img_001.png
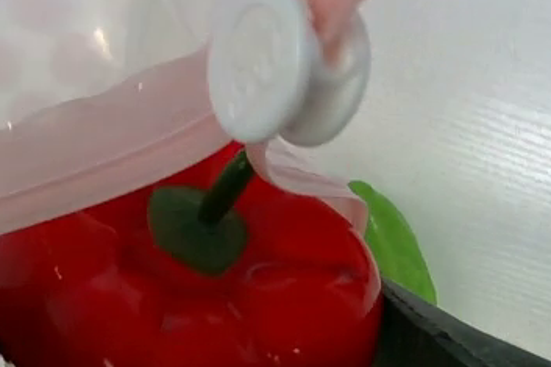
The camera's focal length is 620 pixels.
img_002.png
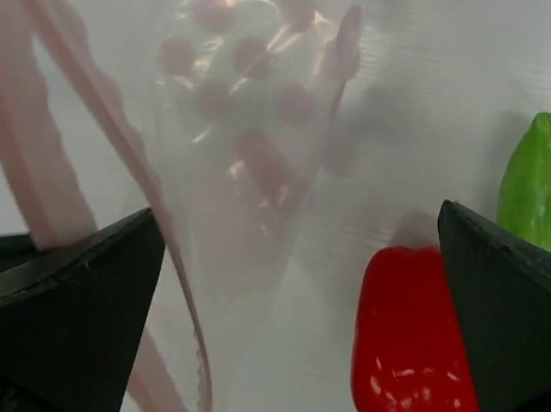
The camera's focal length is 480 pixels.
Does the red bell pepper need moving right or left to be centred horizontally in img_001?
Right

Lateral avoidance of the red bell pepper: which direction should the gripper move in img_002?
Left

